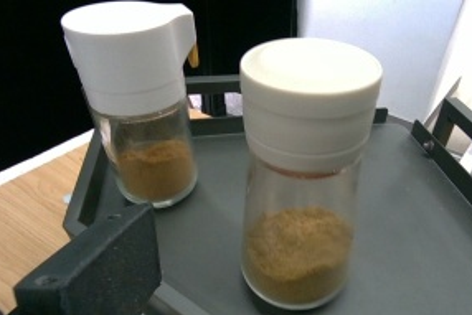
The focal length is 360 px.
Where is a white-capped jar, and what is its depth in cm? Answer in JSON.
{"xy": [309, 78], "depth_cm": 12.9}
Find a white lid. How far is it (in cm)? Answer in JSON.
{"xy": [131, 37], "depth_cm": 17.8}
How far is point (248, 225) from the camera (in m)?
0.179
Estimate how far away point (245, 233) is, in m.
0.186
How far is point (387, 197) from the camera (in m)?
0.280
